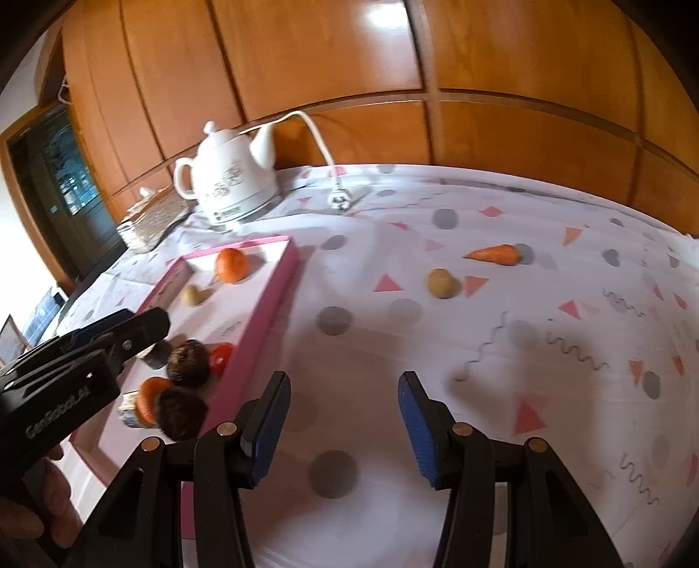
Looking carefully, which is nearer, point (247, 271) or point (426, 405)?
point (426, 405)

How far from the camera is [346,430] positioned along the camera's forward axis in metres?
0.156

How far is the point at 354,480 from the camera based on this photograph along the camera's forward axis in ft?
0.434

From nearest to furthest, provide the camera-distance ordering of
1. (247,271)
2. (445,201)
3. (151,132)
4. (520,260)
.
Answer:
1. (520,260)
2. (247,271)
3. (445,201)
4. (151,132)

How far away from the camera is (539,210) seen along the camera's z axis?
0.282 m

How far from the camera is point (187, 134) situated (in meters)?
0.515

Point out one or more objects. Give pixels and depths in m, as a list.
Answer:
- orange carrot (495,254): 0.237 m
- spotted cloth (436,350): 0.188 m

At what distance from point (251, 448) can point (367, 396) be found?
11.4 centimetres

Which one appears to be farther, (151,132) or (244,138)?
(151,132)

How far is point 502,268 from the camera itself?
237 millimetres

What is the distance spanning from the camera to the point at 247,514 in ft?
0.400

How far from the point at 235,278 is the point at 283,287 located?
2.59 inches

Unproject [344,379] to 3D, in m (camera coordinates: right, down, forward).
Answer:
(0.001, 0.052, 0.183)

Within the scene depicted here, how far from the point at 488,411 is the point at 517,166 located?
0.389 metres

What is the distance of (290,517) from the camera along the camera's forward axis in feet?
0.392

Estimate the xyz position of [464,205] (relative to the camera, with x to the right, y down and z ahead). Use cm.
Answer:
(16.5, -13.5, 32.0)

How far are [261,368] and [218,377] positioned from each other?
40mm

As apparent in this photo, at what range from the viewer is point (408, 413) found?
101mm
